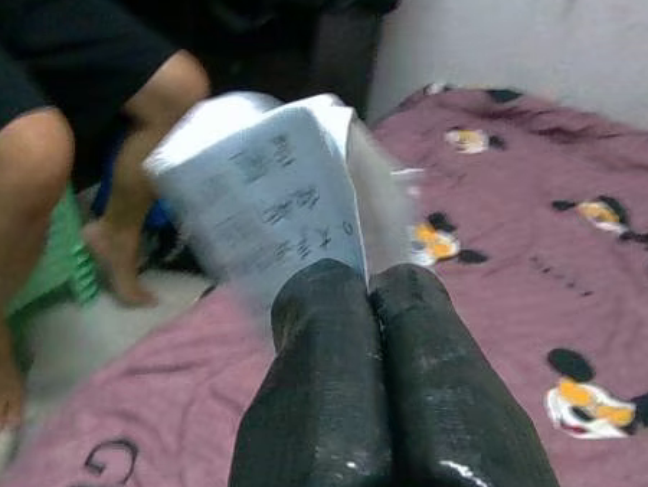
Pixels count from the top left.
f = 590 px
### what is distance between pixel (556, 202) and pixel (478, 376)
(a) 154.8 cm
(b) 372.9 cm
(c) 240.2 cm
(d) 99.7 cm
(d) 99.7 cm

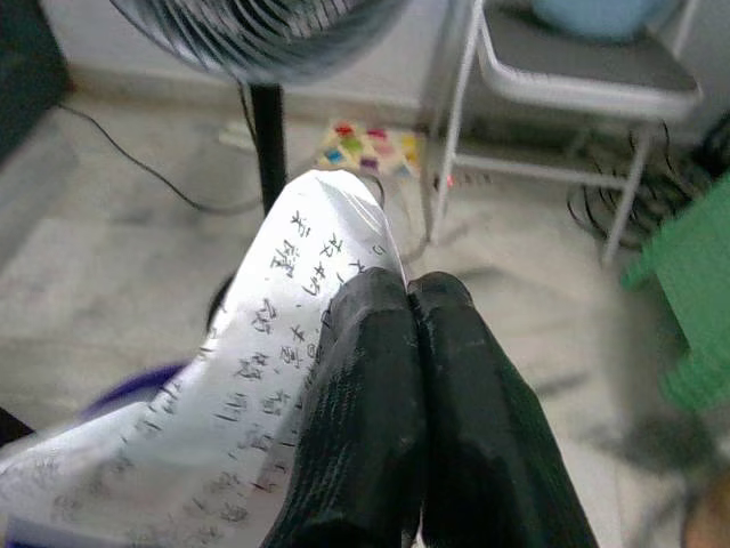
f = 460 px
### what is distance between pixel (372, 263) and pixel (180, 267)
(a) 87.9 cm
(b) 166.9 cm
(a) 87.9 cm

